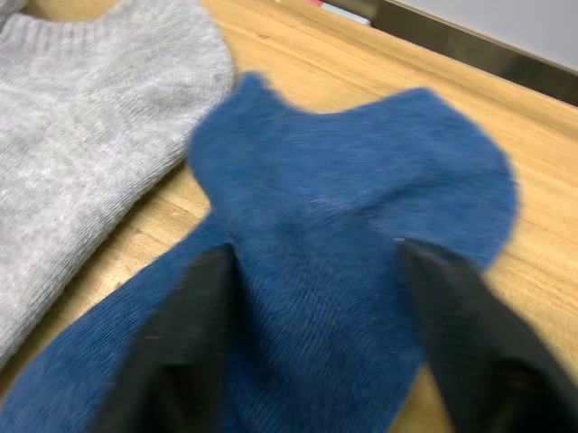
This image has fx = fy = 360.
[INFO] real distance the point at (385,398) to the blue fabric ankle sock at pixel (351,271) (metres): 0.033
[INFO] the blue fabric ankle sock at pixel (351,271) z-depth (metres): 0.101
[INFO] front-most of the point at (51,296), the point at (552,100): point at (51,296)
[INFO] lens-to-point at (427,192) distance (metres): 0.121
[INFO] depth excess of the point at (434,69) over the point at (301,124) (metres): 0.027
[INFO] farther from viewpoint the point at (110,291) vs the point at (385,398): point at (110,291)
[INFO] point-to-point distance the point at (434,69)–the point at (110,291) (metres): 0.164
